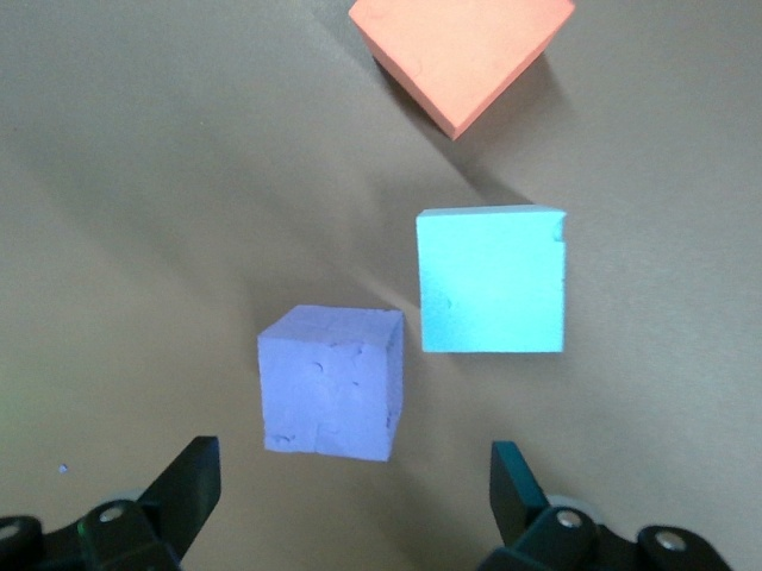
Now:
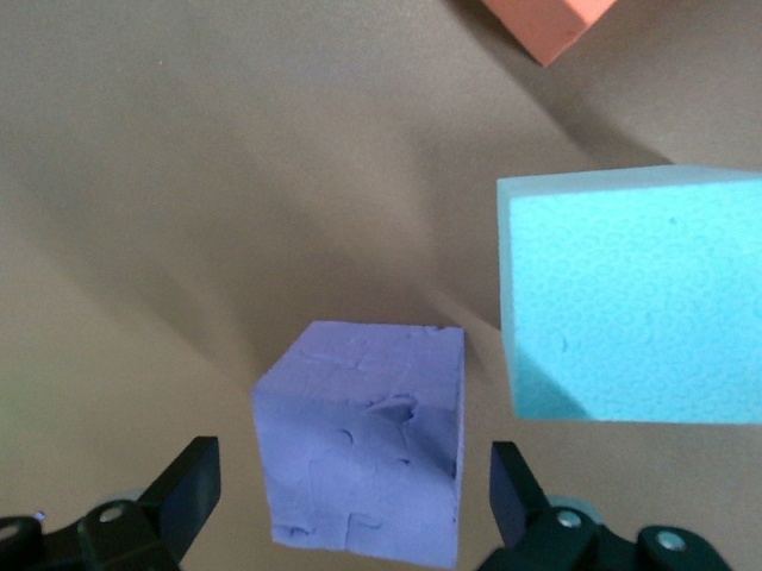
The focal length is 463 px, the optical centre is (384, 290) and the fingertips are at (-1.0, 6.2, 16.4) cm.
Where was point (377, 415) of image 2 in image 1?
[339, 351]
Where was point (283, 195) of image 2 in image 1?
[281, 215]
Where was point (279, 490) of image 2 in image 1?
[271, 408]
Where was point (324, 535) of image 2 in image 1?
[300, 441]
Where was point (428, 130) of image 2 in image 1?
[380, 176]
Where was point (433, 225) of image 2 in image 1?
[382, 239]
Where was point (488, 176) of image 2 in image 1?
[419, 207]
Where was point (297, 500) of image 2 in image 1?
[283, 414]
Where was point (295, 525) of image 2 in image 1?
[281, 434]
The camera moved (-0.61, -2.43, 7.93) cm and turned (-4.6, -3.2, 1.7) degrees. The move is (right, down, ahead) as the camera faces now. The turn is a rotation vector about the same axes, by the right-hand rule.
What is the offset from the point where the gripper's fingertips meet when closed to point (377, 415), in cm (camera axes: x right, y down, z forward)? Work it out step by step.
In image 1: (339, 351)
Lens distortion: small
With the camera's turn undone = (339, 351) rotated by (4.6, 3.2, -1.7) degrees = (366, 314)
Shift in y = 314 - 415 = -101 px
Pixels from centre = 314 - 290 = 24 px
Depth = (focal length * move down - pixels from centre * move ahead) / shift = (463 * (-2.43) - 24 * 7.93) / (-101) = (-1125.09 - 190.32) / (-101) = -1315.41 / (-101) = 13.0 cm
Right of the camera = (x - centre x) * depth / focal length = (377 - 384) * 13.0 / 463 = -0.2 cm
Down from the camera = (y - centre y) * depth / focal length = (415 - 290) * 13.0 / 463 = 3.5 cm
From the fingertips = (right, down, depth) - fingertips = (-0.2, 3.5, 13.0) - (-1.0, 6.2, 16.4) = (0.8, -2.7, -3.4) cm
Between the fingers? no
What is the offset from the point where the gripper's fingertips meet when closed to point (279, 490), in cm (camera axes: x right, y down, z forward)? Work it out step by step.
In image 1: (271, 408)
Lens distortion: small
With the camera's turn undone = (271, 408) rotated by (4.6, 3.2, -1.7) degrees = (303, 371)
Shift in y = 371 - 490 = -119 px
Pixels from centre = 371 - 290 = 81 px
Depth = (focal length * move down - pixels from centre * move ahead) / shift = (463 * (-2.43) - 81 * 7.93) / (-119) = (-1125.09 - 642.33) / (-119) = -1767.42 / (-119) = 14.9 cm
Right of the camera = (x - centre x) * depth / focal length = (279 - 384) * 14.9 / 463 = -3.4 cm
Down from the camera = (y - centre y) * depth / focal length = (490 - 290) * 14.9 / 463 = 6.4 cm
From the fingertips = (right, down, depth) - fingertips = (-3.4, 6.4, 14.9) - (-1.0, 6.2, 16.4) = (-2.4, 0.2, -1.5) cm
Between the fingers? maybe
